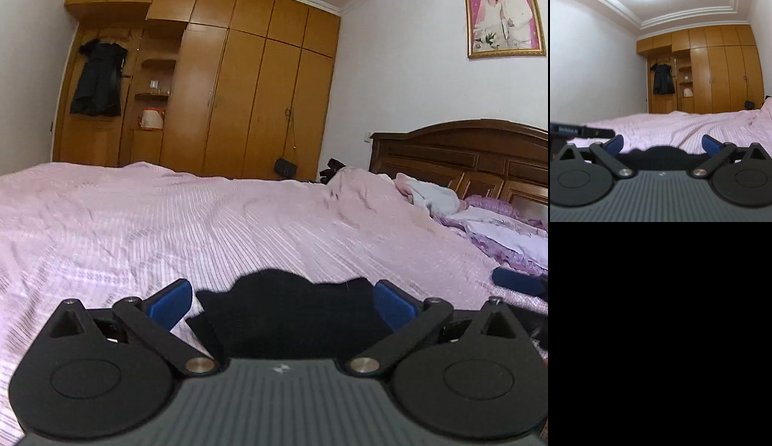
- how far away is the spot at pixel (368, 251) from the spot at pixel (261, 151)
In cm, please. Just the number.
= 247.5
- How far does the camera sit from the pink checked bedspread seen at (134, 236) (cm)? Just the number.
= 56.2
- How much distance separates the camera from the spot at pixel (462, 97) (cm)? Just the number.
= 164.4
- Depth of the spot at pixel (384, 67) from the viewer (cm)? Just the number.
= 236.0
